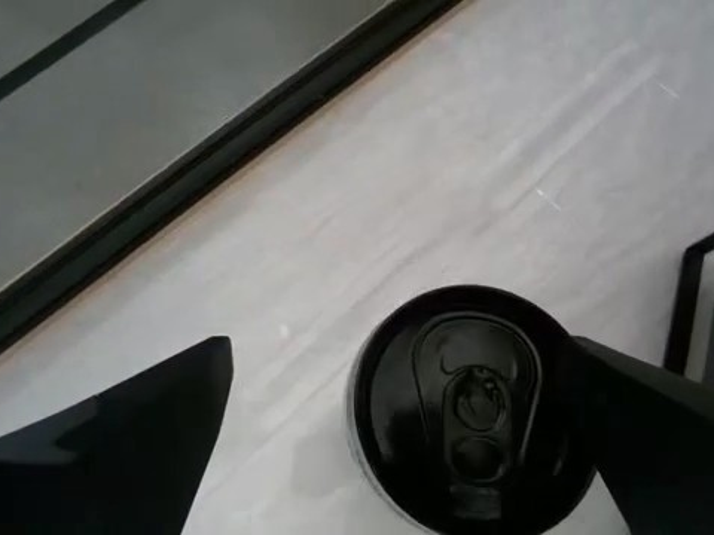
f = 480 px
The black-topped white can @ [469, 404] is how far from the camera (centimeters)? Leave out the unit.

10

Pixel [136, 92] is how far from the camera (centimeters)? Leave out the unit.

136

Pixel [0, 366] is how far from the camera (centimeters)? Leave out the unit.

27

